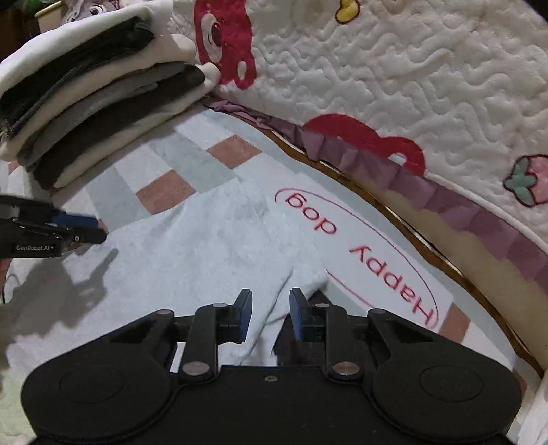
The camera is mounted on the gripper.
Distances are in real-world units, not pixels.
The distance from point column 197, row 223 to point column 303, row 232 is 5.0 inches.
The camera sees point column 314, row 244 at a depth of 11.9 inches.
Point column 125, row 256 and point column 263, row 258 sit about 6.2 inches from each other.
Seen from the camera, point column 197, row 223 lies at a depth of 11.4 inches.
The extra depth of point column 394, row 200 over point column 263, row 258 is 2.5 inches.
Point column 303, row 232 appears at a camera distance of 12.1 inches.
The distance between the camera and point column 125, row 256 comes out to 10.1 inches.
